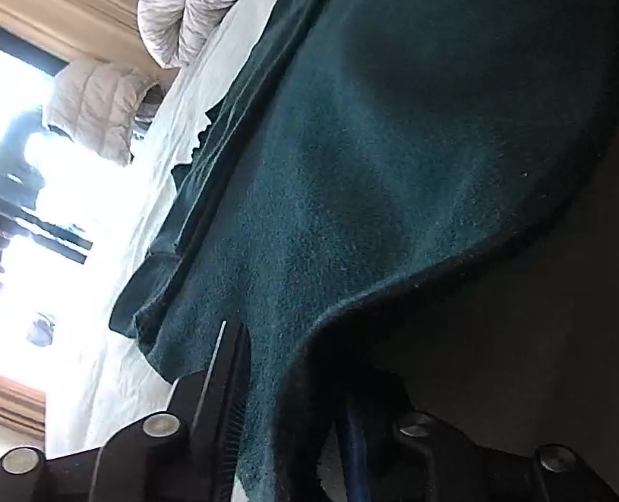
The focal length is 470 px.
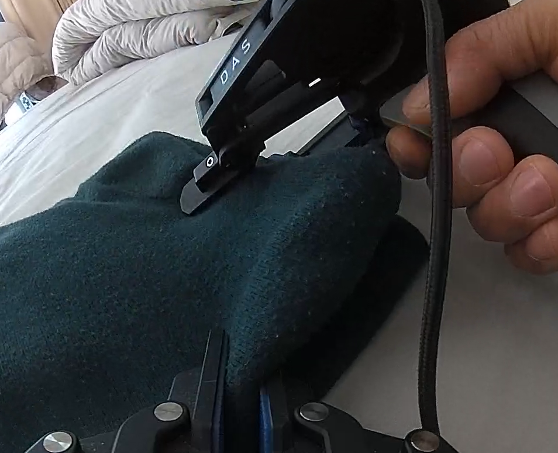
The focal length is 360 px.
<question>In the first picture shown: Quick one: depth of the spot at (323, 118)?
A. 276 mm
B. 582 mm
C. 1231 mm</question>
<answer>A. 276 mm</answer>
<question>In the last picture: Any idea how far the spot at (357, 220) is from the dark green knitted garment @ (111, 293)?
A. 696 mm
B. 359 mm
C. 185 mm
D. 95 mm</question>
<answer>D. 95 mm</answer>
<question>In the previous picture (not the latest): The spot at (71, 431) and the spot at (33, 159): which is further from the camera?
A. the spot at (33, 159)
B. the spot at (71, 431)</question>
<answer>A. the spot at (33, 159)</answer>
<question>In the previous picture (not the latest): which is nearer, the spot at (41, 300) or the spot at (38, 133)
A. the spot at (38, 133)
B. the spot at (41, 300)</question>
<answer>A. the spot at (38, 133)</answer>
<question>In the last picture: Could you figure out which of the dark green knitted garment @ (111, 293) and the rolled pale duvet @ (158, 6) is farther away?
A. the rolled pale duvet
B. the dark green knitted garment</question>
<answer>A. the rolled pale duvet</answer>
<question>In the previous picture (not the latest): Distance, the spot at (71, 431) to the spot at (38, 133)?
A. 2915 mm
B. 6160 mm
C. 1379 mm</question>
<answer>A. 2915 mm</answer>
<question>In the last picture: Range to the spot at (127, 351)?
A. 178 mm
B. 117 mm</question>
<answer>B. 117 mm</answer>
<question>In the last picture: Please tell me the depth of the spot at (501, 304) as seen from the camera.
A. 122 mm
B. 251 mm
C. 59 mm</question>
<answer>A. 122 mm</answer>
